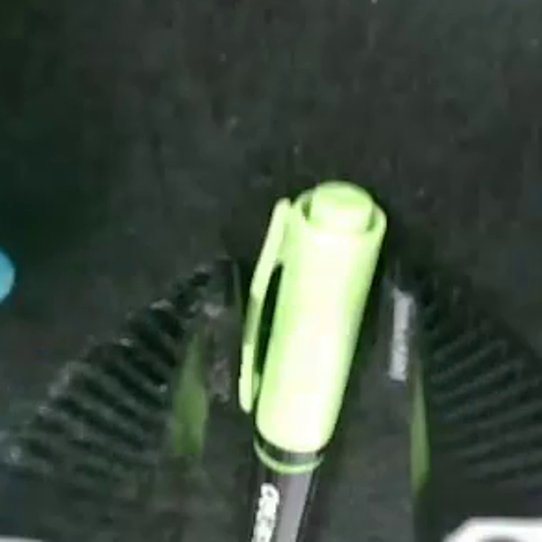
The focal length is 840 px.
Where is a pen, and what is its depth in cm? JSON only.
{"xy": [322, 246], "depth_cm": 10.9}
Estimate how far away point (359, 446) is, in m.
0.136
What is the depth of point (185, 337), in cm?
10.7
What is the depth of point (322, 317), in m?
0.113
